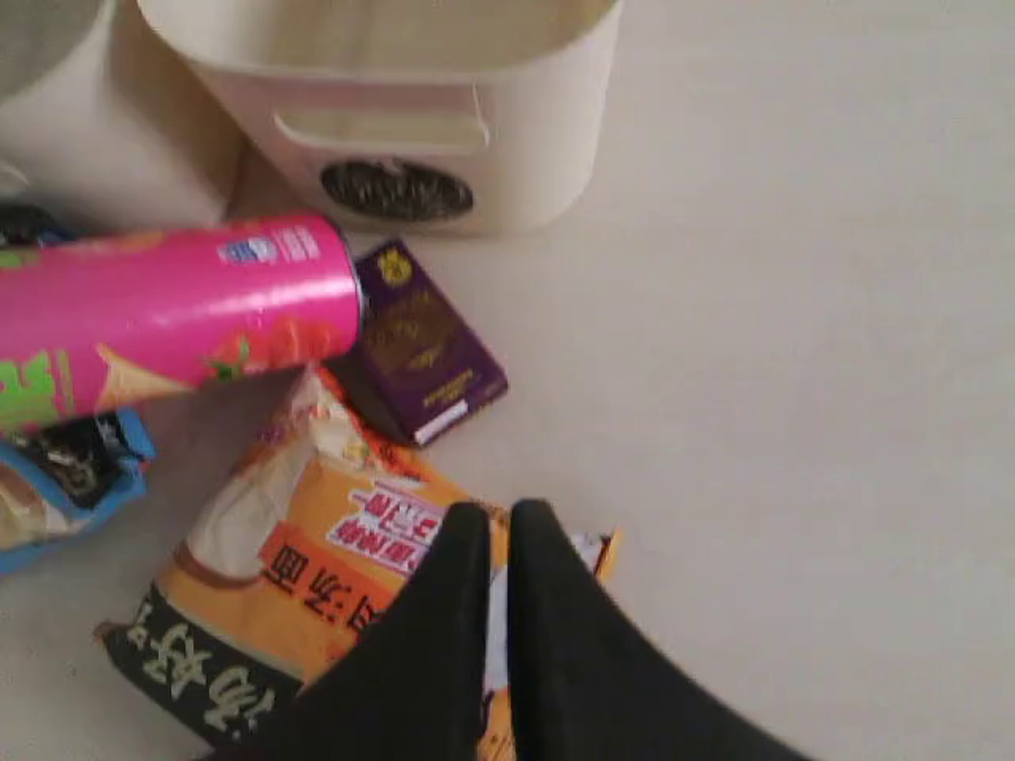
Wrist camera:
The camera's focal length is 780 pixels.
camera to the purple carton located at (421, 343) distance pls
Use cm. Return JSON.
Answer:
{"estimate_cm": 34.5}
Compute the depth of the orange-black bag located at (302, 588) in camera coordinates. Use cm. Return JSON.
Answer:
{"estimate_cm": 29.8}
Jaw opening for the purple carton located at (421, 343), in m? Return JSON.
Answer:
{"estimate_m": 0.050}
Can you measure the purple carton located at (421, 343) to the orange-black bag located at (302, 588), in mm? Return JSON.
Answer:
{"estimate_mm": 112}
